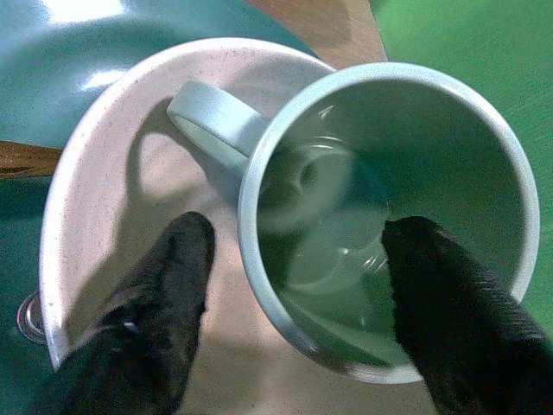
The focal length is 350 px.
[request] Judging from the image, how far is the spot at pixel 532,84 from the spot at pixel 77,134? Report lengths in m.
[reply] 0.232 meters
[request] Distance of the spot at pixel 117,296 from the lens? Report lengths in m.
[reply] 0.067 meters
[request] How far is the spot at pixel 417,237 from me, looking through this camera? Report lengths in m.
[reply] 0.088 meters
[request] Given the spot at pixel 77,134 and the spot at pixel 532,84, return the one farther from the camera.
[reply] The spot at pixel 532,84
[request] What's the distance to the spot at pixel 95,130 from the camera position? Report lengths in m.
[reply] 0.083 meters
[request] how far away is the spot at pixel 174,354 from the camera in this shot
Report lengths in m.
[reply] 0.067 meters
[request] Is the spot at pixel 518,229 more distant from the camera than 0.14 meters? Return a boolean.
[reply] False
